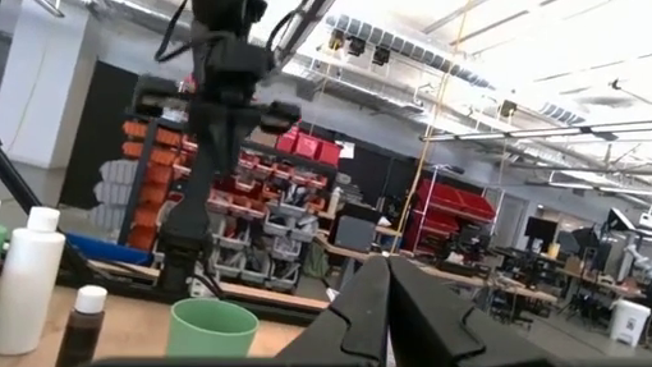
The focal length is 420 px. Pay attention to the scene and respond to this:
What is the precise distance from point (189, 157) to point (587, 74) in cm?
369.6

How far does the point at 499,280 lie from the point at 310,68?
10.170 feet

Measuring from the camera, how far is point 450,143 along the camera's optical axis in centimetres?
511.8

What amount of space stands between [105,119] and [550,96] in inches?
168.62

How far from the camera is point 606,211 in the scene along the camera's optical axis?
514.2cm

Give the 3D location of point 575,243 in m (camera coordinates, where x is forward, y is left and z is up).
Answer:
(4.988, -3.107, -0.744)

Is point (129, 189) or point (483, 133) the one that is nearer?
point (129, 189)

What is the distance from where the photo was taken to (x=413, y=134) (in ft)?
16.323

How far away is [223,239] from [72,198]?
1.884 metres

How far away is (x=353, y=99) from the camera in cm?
486.3

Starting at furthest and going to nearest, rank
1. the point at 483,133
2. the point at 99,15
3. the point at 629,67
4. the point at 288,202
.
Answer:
the point at 483,133, the point at 99,15, the point at 629,67, the point at 288,202

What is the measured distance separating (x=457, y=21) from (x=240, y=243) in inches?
110.58

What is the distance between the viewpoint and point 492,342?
6.0 centimetres

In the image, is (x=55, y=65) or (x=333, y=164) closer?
(x=333, y=164)

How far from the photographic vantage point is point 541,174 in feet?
16.771

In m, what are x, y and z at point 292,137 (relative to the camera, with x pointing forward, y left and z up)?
(2.308, 0.182, 0.250)

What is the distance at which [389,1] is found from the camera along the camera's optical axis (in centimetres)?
374.5

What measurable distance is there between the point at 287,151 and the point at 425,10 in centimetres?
224.6

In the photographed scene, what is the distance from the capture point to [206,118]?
453 mm

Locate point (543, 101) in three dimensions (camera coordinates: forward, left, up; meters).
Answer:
(4.303, -2.292, 0.860)

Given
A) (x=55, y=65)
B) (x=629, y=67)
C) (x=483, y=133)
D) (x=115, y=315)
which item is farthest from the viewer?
(x=483, y=133)

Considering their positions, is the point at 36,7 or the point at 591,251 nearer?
the point at 36,7

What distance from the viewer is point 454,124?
16.483 feet
